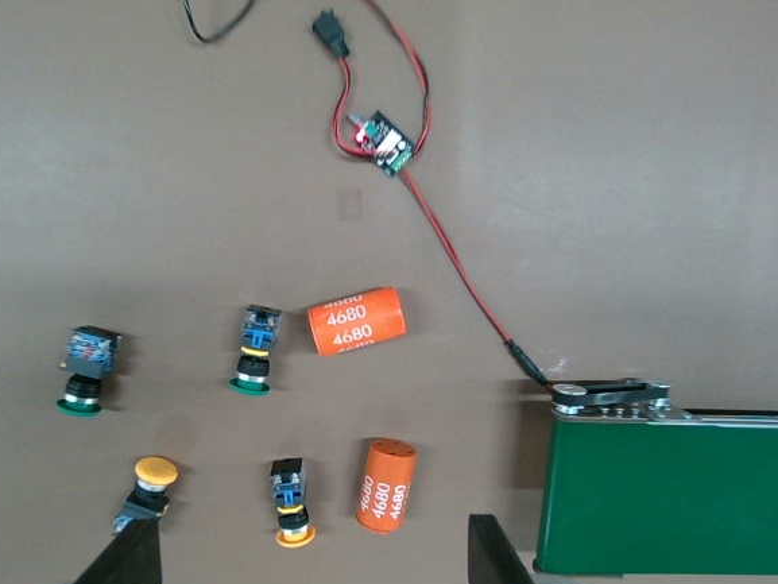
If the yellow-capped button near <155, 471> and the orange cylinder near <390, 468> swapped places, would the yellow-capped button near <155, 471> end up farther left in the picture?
No.
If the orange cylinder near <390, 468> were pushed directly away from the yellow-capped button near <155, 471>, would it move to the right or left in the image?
Right.
